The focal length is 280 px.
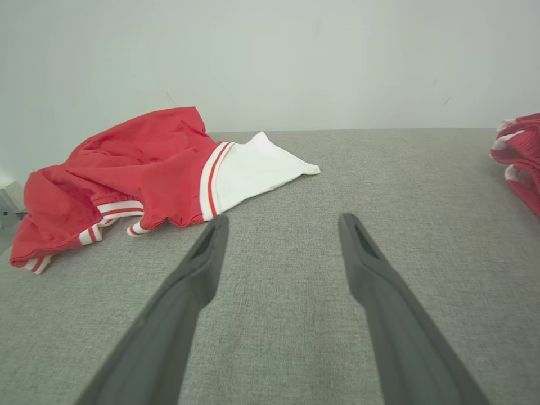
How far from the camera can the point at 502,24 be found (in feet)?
1.517

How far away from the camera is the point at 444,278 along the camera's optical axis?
0.607 ft

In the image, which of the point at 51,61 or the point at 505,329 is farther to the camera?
the point at 51,61

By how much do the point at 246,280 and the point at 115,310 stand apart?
9.7 cm

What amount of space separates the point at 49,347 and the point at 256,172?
22.9 centimetres

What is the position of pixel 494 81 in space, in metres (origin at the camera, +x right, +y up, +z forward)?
(0.440, 0.238, 0.512)

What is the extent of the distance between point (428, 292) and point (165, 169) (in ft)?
0.833

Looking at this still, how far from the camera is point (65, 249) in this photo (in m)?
0.236

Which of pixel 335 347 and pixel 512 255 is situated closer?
pixel 335 347

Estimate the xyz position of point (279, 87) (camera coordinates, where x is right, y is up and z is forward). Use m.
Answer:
(0.021, 0.239, 0.576)

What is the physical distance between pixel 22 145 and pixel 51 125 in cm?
13.1

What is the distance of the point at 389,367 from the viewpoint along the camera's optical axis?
6.6 centimetres

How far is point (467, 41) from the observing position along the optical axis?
1.593 feet

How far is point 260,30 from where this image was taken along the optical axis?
52.7 centimetres

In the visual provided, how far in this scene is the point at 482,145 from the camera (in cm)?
33.5

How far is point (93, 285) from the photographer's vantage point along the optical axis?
0.708 feet

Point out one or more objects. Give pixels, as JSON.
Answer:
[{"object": "rumpled garment", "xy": [145, 162]}]

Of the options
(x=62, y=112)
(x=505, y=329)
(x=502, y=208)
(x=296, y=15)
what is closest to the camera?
(x=505, y=329)
